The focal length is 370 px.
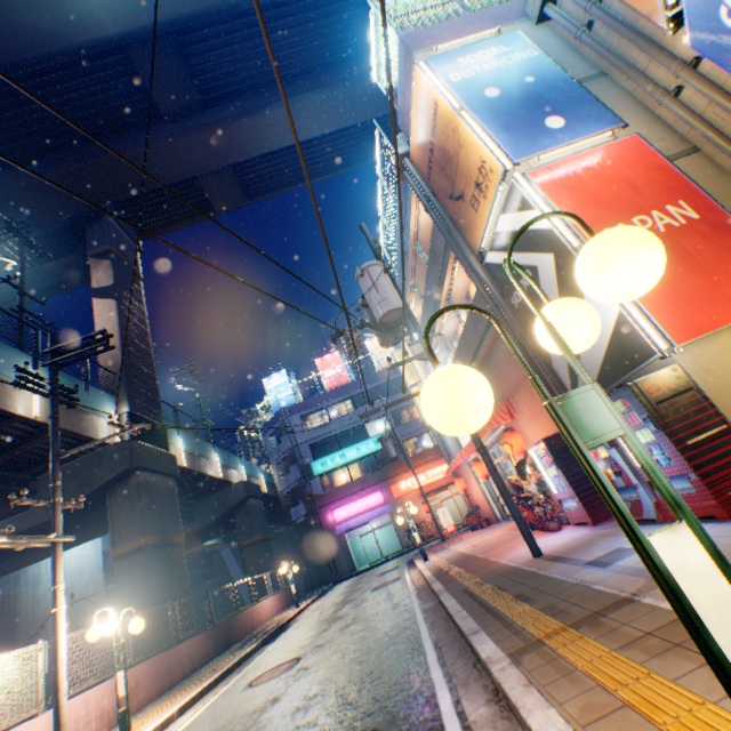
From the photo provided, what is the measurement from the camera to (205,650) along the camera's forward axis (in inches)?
513

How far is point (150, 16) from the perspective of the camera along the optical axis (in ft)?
52.5

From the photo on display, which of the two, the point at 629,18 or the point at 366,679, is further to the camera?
the point at 629,18

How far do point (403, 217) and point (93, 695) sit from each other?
1699 cm

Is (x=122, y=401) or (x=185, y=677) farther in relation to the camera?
(x=122, y=401)

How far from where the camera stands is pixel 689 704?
7.02ft

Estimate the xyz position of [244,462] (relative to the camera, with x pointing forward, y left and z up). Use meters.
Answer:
(32.62, 10.76, -8.62)

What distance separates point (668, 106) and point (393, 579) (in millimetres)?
17364

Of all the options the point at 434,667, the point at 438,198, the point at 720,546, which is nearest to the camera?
the point at 720,546

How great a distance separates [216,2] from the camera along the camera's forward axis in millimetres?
16406

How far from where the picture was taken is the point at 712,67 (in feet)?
22.1

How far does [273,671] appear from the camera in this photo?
28.2 ft

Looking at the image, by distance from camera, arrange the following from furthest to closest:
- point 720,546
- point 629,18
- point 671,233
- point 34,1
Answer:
1. point 34,1
2. point 629,18
3. point 671,233
4. point 720,546

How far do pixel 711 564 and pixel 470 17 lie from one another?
541 inches

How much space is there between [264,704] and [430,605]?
3725 millimetres

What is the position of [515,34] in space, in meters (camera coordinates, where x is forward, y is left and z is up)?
(9.47, -3.89, 8.57)

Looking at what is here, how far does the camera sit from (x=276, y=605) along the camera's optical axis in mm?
21016

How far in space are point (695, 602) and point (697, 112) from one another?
32.8 ft

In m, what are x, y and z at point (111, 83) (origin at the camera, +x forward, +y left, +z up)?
(18.55, 12.90, 14.29)

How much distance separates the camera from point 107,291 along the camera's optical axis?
20.4 meters

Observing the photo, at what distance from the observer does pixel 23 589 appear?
19.0 metres

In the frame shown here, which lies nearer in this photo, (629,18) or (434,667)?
(434,667)

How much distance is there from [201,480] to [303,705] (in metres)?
22.2
